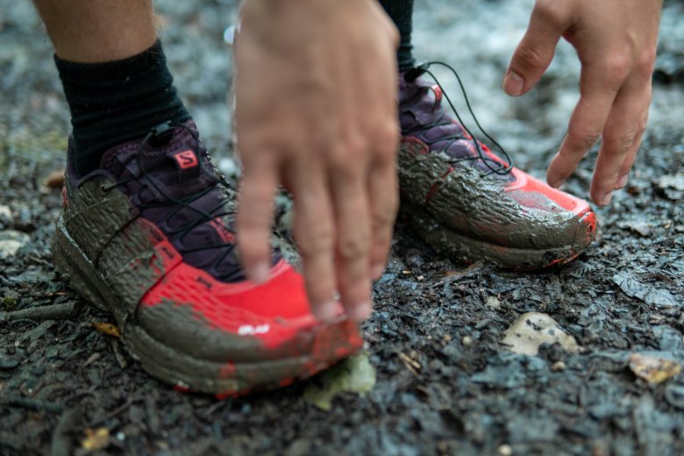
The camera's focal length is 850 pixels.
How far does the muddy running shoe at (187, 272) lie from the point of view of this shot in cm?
63 cm
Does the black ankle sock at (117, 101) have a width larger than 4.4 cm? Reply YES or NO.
YES
